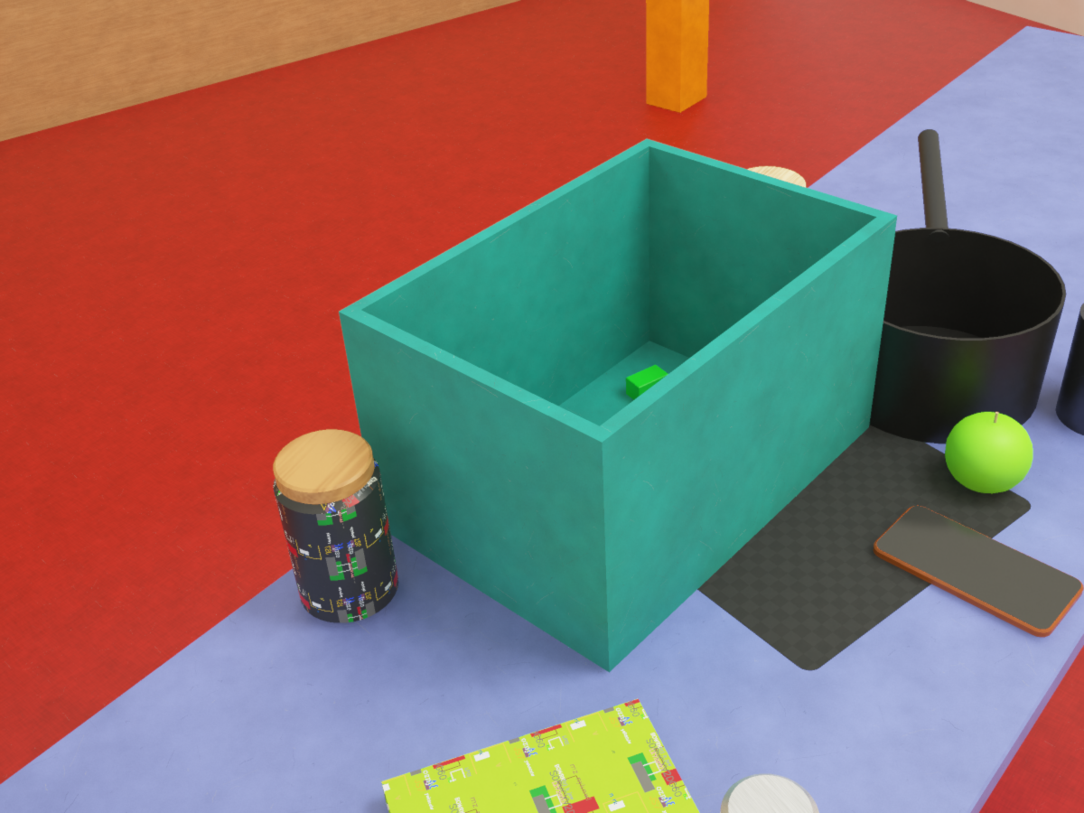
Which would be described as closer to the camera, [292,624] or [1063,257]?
[292,624]

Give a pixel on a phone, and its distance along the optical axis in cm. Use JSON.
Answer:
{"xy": [979, 570], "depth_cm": 96.0}

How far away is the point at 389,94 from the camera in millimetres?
4121

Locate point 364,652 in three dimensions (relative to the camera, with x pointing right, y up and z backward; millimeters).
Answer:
(-137, -190, -937)

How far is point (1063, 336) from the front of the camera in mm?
1228

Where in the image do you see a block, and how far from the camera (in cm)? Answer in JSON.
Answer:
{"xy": [643, 380], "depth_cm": 116.5}

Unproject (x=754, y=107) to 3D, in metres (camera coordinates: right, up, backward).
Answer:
(0.678, 0.952, -3.865)

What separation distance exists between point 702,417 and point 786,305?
0.112m

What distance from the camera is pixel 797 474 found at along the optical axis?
1.039 meters

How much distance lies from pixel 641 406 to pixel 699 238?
0.379 metres

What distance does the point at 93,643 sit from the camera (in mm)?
2153

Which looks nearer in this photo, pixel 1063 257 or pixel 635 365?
pixel 635 365

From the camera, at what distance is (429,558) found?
1.016 metres

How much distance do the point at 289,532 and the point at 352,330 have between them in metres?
0.160

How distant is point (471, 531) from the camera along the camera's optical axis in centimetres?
94.7

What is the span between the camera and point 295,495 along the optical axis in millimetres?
885

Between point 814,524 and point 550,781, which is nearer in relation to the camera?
point 550,781

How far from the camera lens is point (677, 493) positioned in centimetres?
88.3

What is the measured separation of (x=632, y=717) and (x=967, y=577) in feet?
0.998
